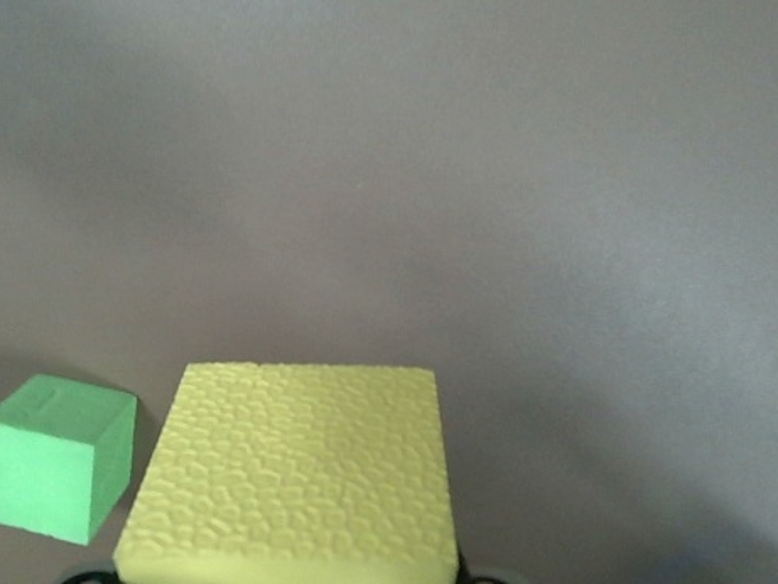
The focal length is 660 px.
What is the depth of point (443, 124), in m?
0.33
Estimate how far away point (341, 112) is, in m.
0.33
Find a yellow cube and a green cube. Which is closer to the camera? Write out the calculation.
Yellow cube: at (291, 466), depth ≈ 13.0 cm
Green cube: at (54, 458), depth ≈ 32.6 cm
Depths: 13.0 < 32.6
Answer: yellow cube
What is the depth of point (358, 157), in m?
0.33
